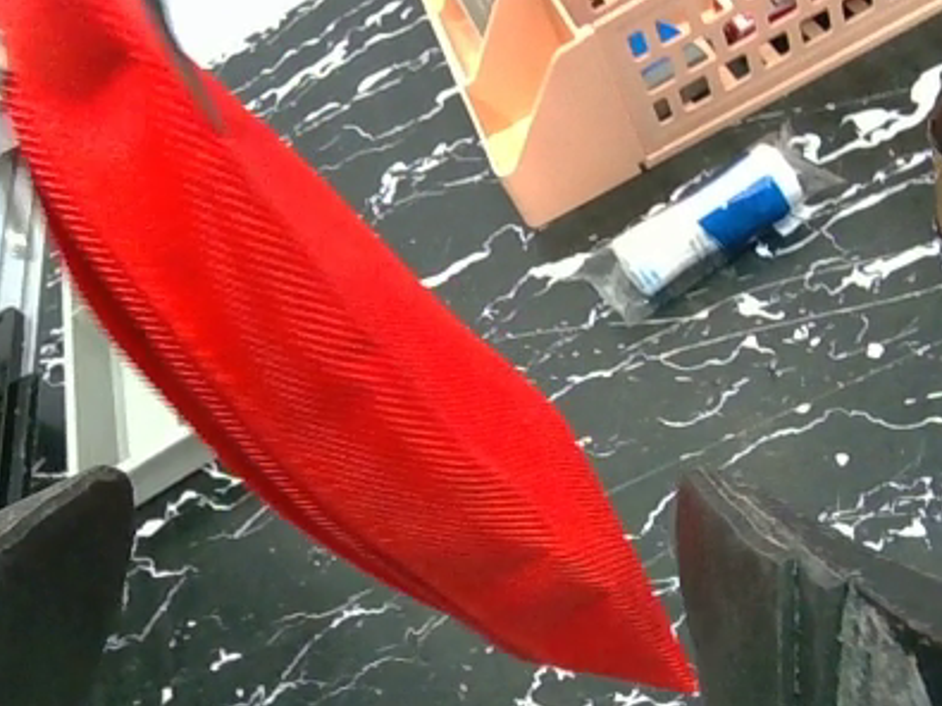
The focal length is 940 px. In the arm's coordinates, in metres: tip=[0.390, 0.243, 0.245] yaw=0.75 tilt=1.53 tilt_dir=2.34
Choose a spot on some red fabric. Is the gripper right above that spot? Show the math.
Red fabric: at (337, 389)
Going straight down, the gripper lands at: (401, 481)
Error right in the picture ≈ 0.001 m
Error up in the picture ≈ 0.003 m
Picture right, in the arm's axes = (cos(yaw), sin(yaw)) = (cos(0.75), sin(0.75)) = (0.732, 0.682)
Picture up, in the arm's axes = (-sin(yaw), cos(yaw)) = (-0.682, 0.732)
Move = error right × picture right + error up × picture up = 0.001 × (0.732, 0.682) + 0.003 × (-0.682, 0.732) = (-0.001, 0.003) m
New position = tip + move = (0.390, 0.243) + (-0.001, 0.003) = (0.389, 0.246) m
Length of the move = √((-0.001)² + 0.003²) = 0.003 m
Lined up (within 0.02 m)? 0.003 < 0.02, so yes
